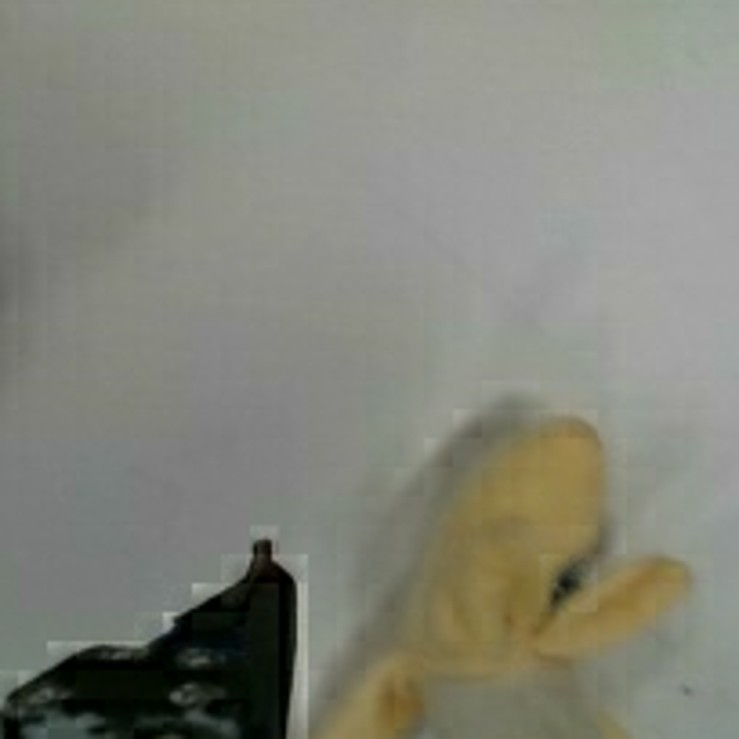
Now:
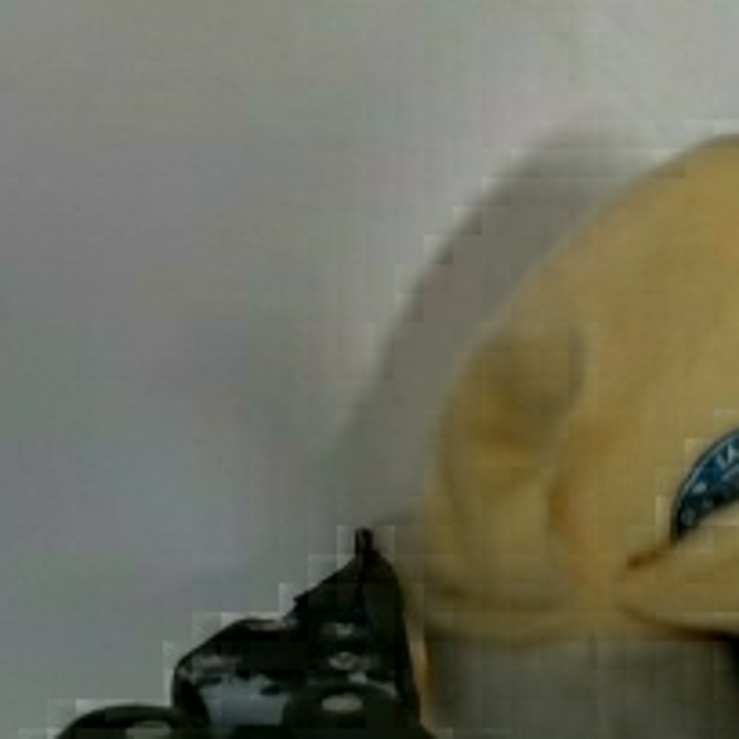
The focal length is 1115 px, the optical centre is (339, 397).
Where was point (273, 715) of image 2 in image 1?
on the gripper
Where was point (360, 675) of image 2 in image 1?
on the gripper
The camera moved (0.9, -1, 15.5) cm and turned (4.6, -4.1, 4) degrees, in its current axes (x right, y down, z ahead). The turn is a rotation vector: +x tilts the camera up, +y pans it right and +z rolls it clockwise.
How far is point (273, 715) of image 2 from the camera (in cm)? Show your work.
Match in image 1: it moves with the camera, so can't triangulate
Depth ≈ 11.5 cm
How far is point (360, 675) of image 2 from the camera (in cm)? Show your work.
Match in image 1: it moves with the camera, so can't triangulate
Depth ≈ 12.0 cm
